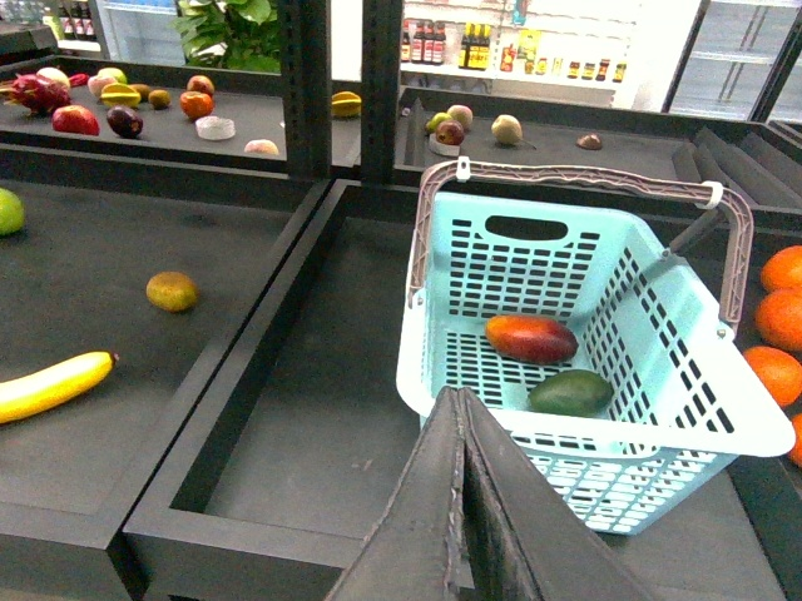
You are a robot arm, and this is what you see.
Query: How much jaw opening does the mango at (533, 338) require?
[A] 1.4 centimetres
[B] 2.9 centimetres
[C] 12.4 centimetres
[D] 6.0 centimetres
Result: [D] 6.0 centimetres
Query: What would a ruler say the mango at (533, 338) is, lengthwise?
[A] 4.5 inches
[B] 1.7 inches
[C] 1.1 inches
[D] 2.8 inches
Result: [A] 4.5 inches
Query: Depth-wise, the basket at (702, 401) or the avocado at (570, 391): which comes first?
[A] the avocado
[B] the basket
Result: [B] the basket
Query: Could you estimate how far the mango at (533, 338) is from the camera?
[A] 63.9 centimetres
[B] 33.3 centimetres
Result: [A] 63.9 centimetres
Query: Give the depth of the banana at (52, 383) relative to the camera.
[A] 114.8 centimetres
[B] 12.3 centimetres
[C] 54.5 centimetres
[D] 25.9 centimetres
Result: [C] 54.5 centimetres
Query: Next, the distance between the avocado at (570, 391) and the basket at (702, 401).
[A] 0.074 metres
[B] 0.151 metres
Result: [B] 0.151 metres
